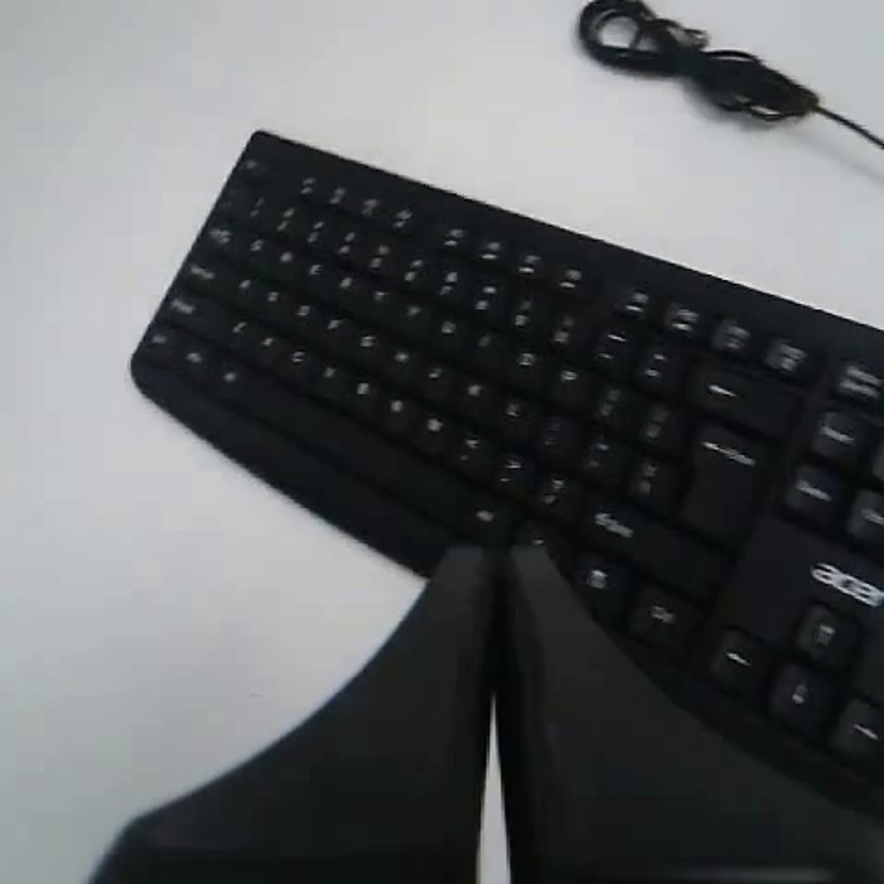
Question: distance from camera to the black keyboard at x=807, y=507, in cm? Digits only.
Answer: 29.0

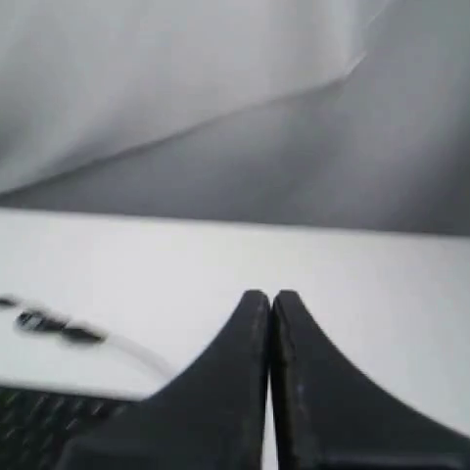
Question: distance from camera to the black keyboard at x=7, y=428, in cm? Digits only.
Answer: 44.2

